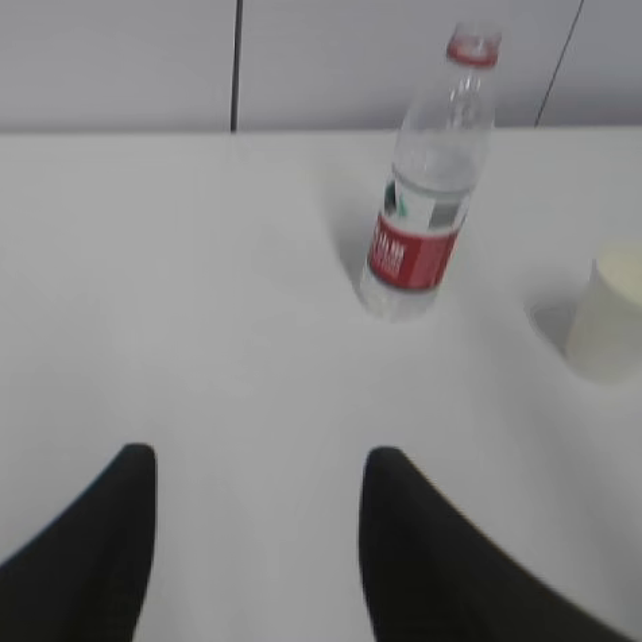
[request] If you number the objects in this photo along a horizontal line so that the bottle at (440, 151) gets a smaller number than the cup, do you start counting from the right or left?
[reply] left
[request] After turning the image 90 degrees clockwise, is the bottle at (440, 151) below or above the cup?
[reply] above
